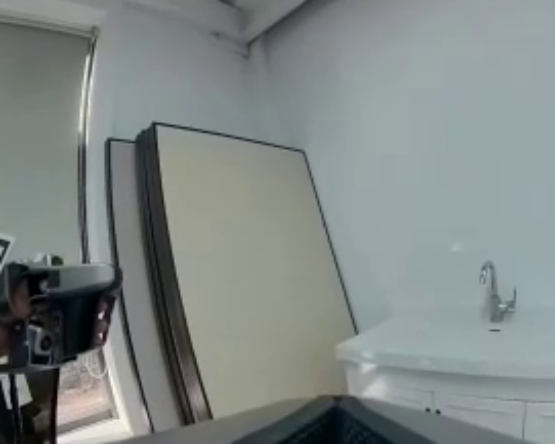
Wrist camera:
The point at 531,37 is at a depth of 96 cm.
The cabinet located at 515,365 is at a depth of 65 cm.
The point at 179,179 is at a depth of 132 cm.
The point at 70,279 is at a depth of 32 cm.
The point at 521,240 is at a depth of 103 cm.
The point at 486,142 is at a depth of 114 cm.
